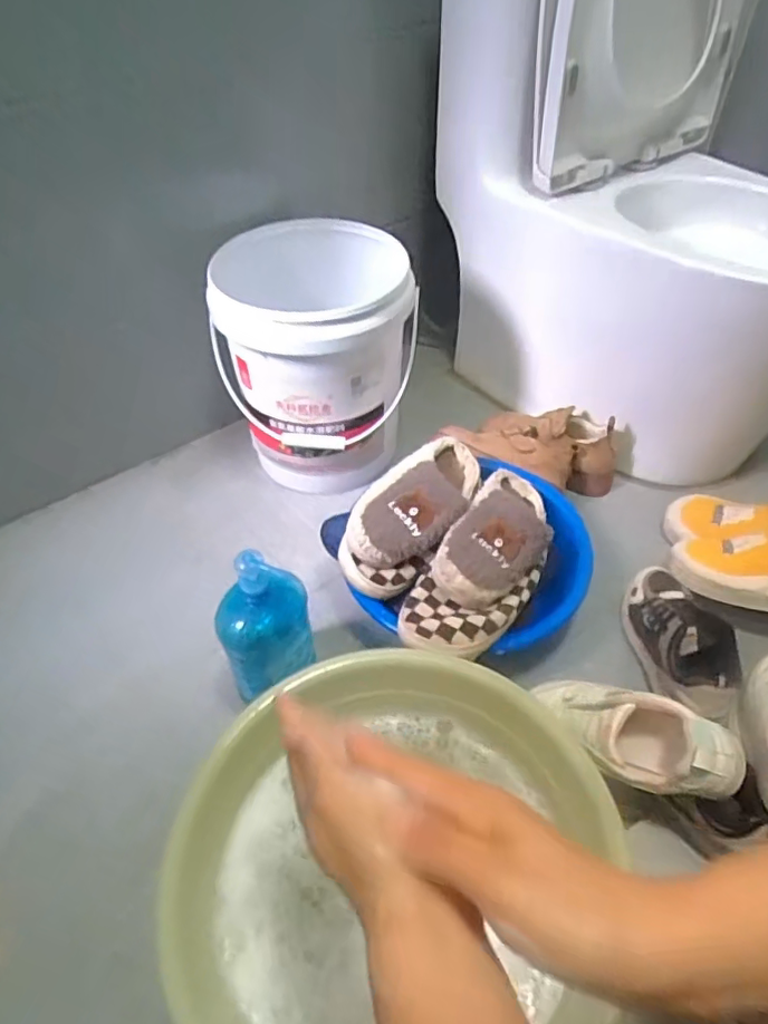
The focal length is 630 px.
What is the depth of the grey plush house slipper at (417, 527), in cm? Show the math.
Opposite edges: (457, 440), (353, 587)
Physical size across the view ≈ 24.6 cm
Apparent size = sqrt((457 - 353)^2 + (587 - 440)^2) = 180 px
Distance = focal length * physical size / apparent size = 630 * 24.6 / 180 = 86.1 cm
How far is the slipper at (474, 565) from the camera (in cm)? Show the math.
Opposite edges: (528, 481), (417, 649)
Physical size across the view ≈ 25.7 cm
Apparent size = sqrt((528 - 417)^2 + (649 - 481)^2) = 201 px
Distance = focal length * physical size / apparent size = 630 * 25.7 / 201 = 80.6 cm
